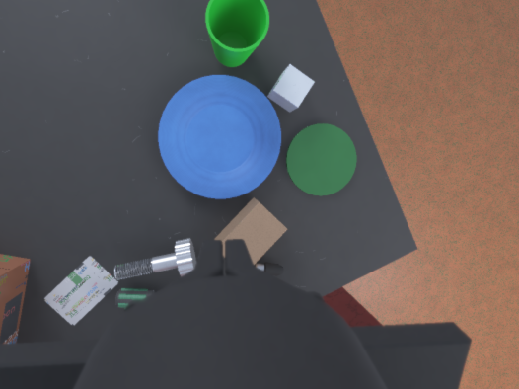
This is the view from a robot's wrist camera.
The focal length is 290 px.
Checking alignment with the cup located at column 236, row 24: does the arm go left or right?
right
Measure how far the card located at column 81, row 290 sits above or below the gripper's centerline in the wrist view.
down: 19.1 centimeters
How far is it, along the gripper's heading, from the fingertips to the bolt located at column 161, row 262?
22.0 centimeters
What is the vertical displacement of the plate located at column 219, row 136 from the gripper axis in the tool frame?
up: 0.9 centimeters
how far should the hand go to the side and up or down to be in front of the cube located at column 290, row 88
right: 8.7 centimeters; up: 7.0 centimeters
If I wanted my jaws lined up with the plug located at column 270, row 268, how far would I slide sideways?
right: 6.7 centimeters
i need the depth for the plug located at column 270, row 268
39.2 centimeters
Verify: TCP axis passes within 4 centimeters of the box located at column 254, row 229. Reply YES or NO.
NO
